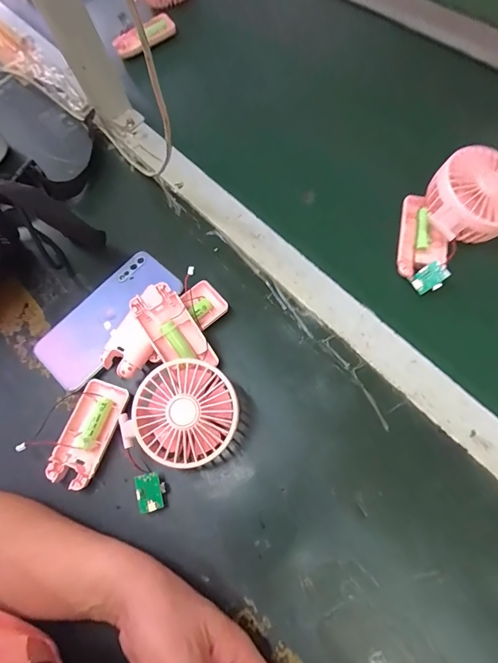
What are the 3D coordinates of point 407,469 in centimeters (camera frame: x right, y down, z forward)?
(13.4, 11.6, 31.1)

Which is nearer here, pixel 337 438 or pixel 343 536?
pixel 343 536

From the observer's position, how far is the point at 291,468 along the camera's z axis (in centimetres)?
32.9

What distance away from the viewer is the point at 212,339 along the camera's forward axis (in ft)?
1.23

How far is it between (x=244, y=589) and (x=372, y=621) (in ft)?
0.32

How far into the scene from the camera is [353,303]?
0.37 meters

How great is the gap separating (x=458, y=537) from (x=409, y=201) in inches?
12.46

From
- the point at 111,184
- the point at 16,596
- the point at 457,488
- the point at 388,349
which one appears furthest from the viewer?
the point at 111,184

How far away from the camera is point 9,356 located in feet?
1.33

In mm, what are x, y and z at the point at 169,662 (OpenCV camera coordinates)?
(-49, 203, 227)

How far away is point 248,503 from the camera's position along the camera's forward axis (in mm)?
321

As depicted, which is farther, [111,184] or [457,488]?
[111,184]

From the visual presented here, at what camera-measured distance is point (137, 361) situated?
0.35 m

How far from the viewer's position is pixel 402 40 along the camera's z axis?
540 millimetres

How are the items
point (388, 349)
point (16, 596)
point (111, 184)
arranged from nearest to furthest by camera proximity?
point (16, 596)
point (388, 349)
point (111, 184)

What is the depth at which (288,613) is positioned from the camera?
0.29 meters

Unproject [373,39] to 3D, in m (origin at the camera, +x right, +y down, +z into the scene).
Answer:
(0.187, -0.440, 0.558)

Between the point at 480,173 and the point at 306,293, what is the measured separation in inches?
7.66

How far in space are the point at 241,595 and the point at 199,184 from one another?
0.43 m

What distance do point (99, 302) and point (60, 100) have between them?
0.40 m

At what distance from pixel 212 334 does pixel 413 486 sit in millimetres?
225

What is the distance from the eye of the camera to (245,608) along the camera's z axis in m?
0.29

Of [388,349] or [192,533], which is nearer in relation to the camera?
[192,533]
